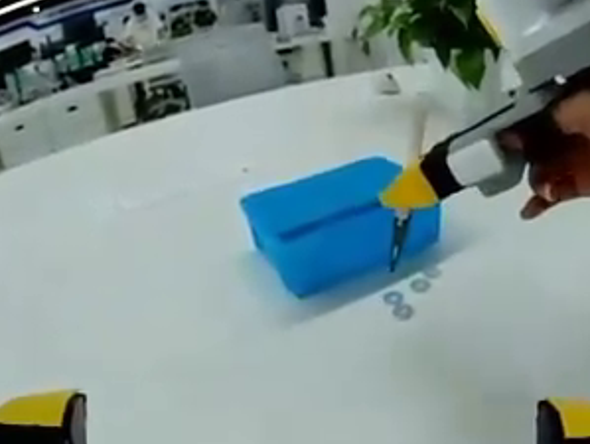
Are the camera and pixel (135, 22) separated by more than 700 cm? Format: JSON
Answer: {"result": false}
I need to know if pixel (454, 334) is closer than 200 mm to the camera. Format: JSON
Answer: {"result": false}
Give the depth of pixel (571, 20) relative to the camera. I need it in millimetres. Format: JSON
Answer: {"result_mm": 153}
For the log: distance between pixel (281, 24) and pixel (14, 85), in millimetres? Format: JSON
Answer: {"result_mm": 3450}
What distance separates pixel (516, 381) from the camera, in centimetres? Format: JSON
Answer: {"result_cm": 22.6}
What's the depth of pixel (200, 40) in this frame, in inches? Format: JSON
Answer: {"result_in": 64.8}
